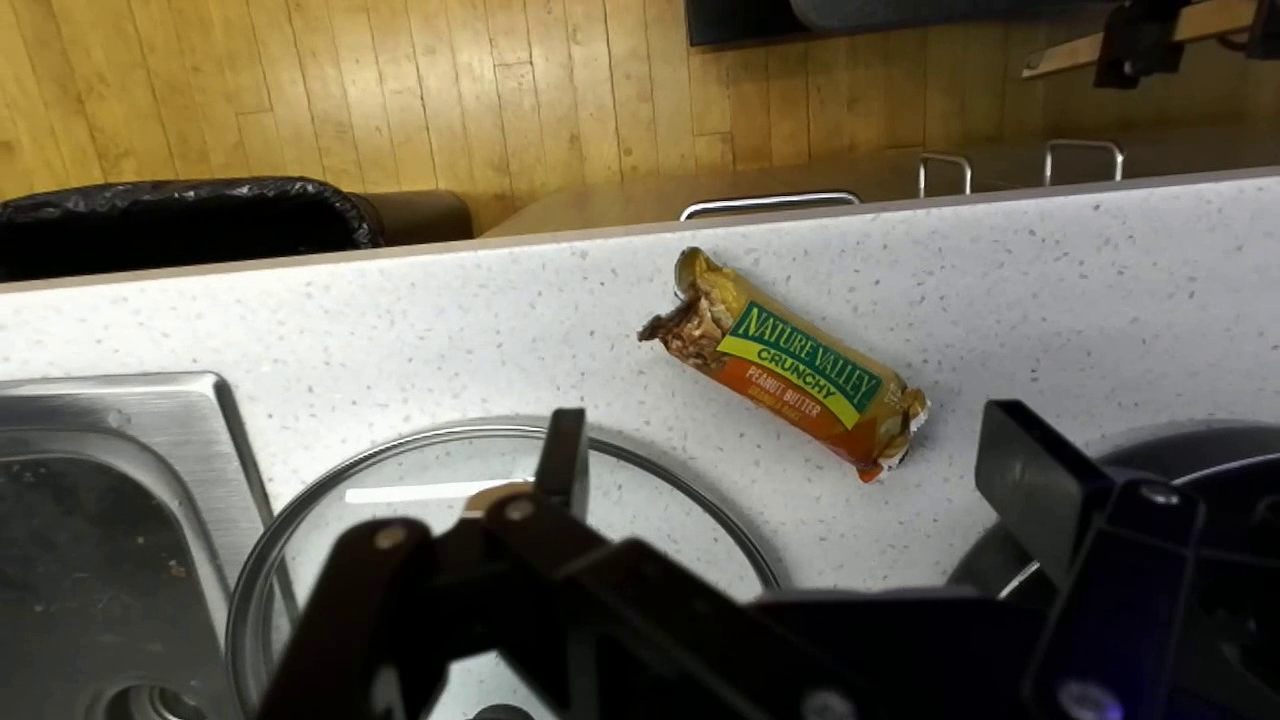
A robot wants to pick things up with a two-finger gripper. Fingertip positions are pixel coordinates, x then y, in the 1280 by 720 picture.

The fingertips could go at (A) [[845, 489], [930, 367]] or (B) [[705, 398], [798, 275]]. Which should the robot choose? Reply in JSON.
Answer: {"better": "B", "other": "off_balance"}

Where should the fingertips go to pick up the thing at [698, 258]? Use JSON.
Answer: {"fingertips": [[743, 413], [827, 300]]}

